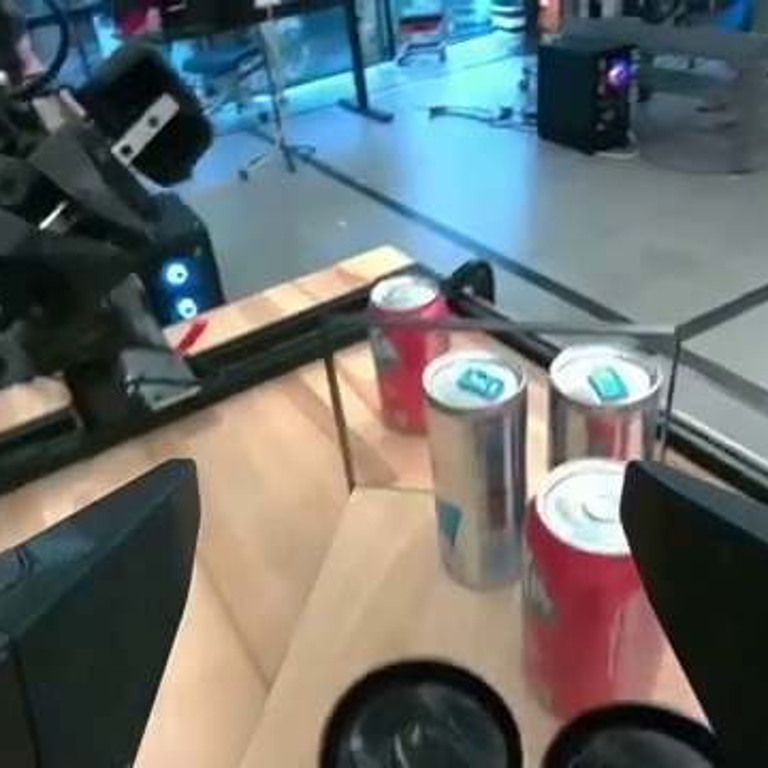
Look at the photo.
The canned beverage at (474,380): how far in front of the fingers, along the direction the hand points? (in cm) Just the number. 23.4
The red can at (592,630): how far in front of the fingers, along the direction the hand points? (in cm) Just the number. 13.5
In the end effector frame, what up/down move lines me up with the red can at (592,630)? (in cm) down by 14.2
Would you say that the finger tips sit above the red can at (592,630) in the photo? yes
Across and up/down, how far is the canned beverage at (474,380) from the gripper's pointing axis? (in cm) right by 4.6 and down by 6.9
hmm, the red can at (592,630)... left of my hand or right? right
